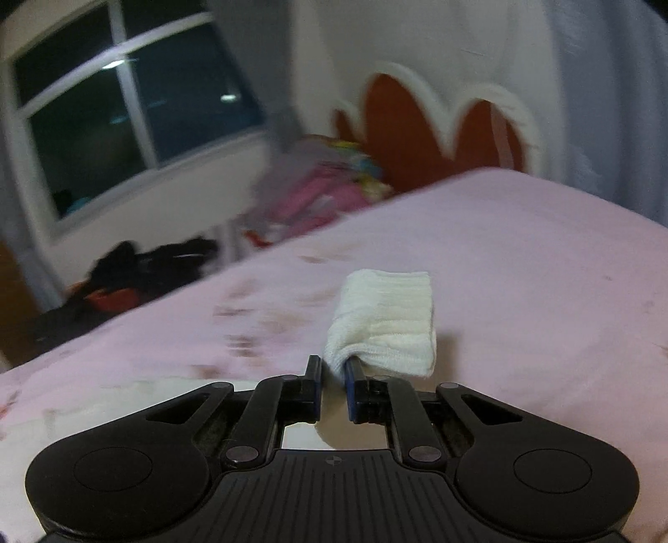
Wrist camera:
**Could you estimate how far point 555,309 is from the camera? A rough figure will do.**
11 inches.

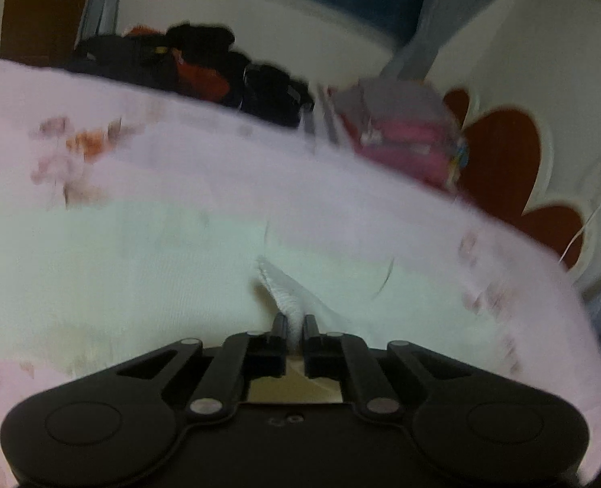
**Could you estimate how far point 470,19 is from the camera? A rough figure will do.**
49 inches.

